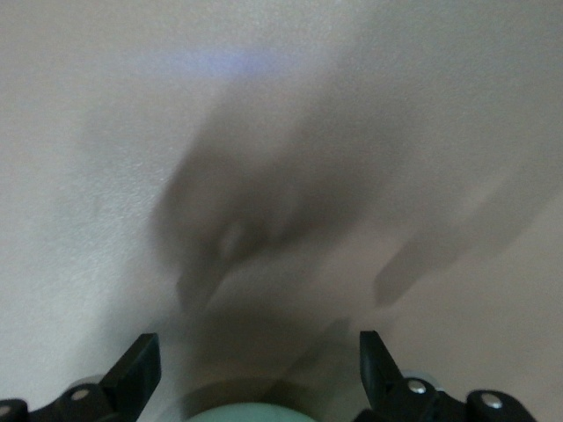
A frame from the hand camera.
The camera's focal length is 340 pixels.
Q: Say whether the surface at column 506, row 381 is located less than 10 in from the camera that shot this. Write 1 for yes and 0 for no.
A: 1
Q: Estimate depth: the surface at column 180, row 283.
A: 6.3 in
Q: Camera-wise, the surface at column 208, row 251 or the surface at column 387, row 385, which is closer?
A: the surface at column 387, row 385
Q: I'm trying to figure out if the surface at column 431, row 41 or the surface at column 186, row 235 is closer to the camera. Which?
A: the surface at column 431, row 41
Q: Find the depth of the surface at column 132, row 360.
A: 4.9 in
